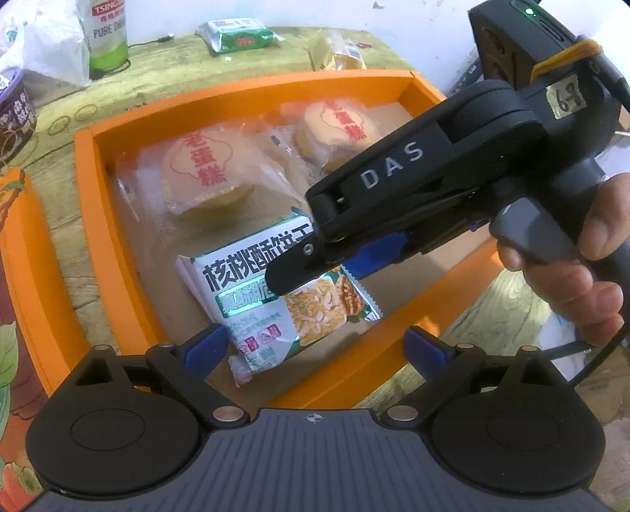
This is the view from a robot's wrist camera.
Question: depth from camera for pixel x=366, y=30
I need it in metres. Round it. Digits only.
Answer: 0.47

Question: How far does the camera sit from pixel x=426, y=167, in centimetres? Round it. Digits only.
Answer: 7

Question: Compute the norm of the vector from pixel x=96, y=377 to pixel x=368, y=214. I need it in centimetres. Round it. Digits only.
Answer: 10

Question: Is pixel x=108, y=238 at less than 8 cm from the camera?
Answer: no

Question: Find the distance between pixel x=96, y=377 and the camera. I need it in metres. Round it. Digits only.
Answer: 0.07

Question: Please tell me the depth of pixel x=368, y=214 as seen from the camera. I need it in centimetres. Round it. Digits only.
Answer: 8

